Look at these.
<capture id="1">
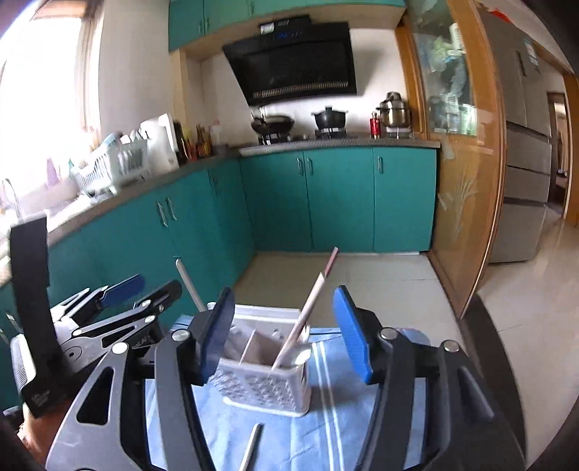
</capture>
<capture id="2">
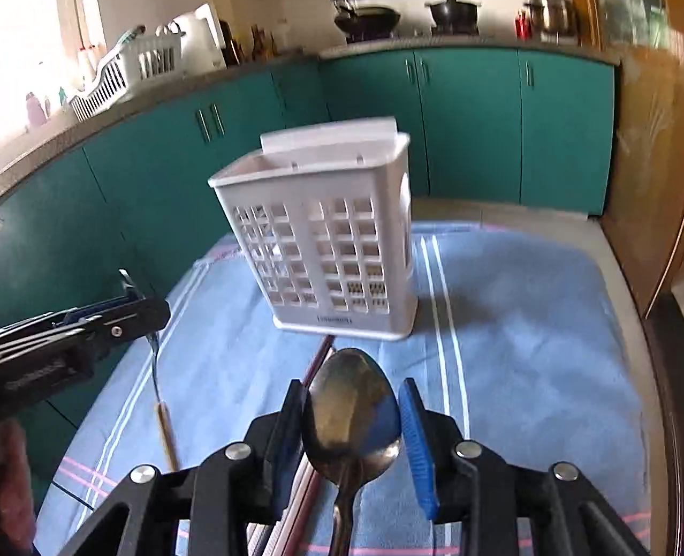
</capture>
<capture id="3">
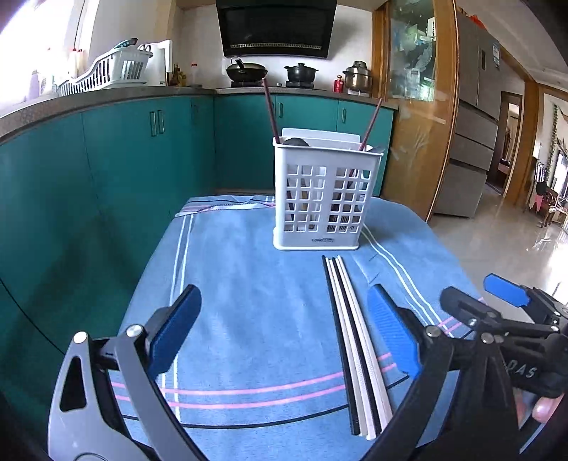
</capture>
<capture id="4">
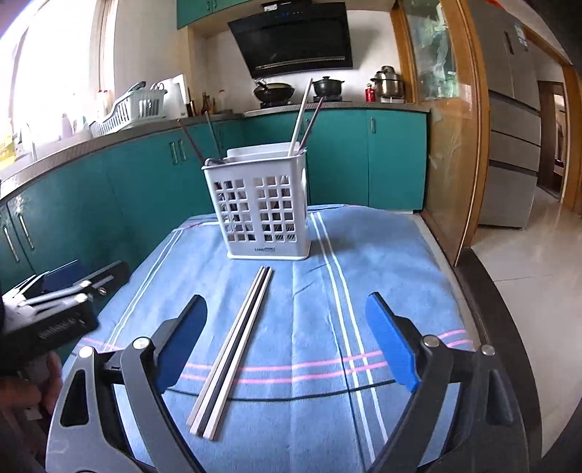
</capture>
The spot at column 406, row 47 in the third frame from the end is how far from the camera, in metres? About 1.07 metres
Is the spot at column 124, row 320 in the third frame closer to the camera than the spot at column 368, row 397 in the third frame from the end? Nope
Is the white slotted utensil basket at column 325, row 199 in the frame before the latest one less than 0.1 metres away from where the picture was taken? Nope
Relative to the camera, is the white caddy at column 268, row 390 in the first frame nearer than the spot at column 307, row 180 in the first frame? Yep
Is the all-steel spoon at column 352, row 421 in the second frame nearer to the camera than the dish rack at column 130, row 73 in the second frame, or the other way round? The all-steel spoon
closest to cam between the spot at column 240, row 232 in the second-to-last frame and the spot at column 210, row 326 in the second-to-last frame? The spot at column 210, row 326 in the second-to-last frame
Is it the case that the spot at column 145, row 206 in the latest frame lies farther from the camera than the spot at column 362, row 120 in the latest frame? Nope
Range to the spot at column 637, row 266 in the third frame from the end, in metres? About 0.82 metres
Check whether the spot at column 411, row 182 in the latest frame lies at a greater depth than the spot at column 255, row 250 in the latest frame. Yep
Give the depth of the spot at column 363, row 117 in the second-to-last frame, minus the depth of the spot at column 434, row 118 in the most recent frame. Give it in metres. 0.26 metres
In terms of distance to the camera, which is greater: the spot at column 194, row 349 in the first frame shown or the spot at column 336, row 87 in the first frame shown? The spot at column 336, row 87 in the first frame shown
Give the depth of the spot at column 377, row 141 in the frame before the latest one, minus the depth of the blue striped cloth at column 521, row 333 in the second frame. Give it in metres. 1.14 metres
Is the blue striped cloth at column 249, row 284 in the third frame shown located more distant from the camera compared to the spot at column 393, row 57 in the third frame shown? Nope
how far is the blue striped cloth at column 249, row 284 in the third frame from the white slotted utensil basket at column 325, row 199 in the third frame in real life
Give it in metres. About 0.15 metres
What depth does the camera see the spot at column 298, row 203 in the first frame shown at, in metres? About 1.43 metres
